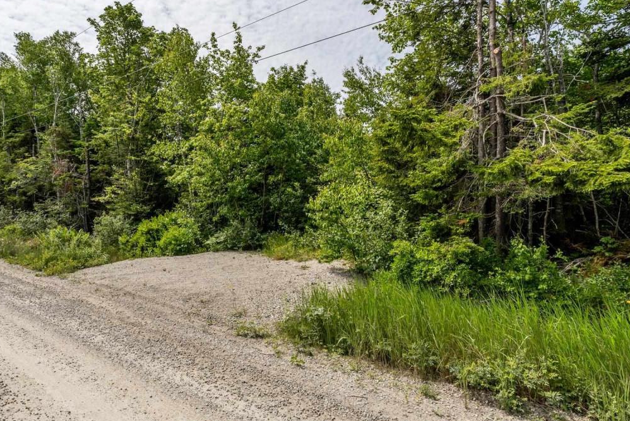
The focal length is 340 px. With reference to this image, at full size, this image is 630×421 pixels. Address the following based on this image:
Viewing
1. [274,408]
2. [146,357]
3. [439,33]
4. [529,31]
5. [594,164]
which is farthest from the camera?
[529,31]

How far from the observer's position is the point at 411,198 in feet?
24.0

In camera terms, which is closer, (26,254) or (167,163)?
(26,254)

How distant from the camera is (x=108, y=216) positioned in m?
11.3

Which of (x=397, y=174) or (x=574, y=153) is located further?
(x=397, y=174)

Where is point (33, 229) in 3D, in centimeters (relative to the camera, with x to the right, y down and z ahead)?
(-1158, 76, 1231)

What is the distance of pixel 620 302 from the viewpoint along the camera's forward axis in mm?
5904

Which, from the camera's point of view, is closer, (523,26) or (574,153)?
(574,153)

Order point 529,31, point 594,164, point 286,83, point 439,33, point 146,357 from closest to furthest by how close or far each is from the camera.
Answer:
1. point 146,357
2. point 594,164
3. point 439,33
4. point 529,31
5. point 286,83

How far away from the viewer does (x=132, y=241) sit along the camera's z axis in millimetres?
10202

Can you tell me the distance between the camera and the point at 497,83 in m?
6.52

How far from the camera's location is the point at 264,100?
35.0 feet

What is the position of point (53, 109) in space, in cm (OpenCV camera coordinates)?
(-1613, -621, 1866)

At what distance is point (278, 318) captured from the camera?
4961 millimetres

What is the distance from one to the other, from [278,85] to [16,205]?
16.1 m

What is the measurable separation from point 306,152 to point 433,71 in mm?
4463

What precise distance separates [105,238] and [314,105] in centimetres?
1180

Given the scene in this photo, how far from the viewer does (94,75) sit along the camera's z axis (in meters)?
16.1

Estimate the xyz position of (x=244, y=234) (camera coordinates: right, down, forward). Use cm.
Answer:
(-232, 74, 1035)

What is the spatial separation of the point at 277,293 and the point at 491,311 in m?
3.27

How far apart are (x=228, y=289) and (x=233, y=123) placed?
20.0 feet

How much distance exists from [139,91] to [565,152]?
14223 mm

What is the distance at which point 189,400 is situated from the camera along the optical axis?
275 cm
